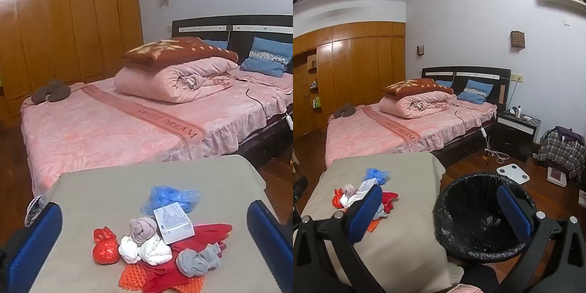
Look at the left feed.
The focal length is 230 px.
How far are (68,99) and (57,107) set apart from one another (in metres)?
0.196

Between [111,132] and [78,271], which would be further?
[111,132]

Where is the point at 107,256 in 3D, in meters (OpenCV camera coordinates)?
(-0.071, 0.200, 0.379)

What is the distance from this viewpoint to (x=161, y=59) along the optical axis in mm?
1185

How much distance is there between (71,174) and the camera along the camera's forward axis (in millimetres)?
688

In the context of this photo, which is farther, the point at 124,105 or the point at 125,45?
the point at 125,45

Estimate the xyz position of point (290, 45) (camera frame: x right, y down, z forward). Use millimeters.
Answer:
(1194, -835, 1491)

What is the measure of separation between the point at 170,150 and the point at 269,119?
2.599 feet

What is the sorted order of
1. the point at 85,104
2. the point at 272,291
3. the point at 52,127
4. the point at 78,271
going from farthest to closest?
the point at 85,104
the point at 52,127
the point at 78,271
the point at 272,291

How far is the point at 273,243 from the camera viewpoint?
8.0cm

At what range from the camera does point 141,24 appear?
3377 millimetres

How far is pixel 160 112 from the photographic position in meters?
1.227

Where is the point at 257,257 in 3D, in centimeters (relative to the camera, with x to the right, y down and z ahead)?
(20.5, 21.0, 35.6)

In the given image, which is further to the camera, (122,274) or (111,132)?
(111,132)

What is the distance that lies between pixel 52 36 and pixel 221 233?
10.687 ft

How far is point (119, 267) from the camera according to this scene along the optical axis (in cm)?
38.7

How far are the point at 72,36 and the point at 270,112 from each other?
9.251 ft

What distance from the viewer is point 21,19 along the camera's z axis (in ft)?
7.880

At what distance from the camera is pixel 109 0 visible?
2949 mm

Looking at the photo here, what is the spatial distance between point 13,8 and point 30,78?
41.28 inches

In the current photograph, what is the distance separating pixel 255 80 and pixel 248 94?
1.043 feet

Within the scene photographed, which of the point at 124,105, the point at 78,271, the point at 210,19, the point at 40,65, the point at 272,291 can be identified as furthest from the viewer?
the point at 40,65

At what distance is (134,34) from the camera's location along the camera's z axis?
3.386 meters
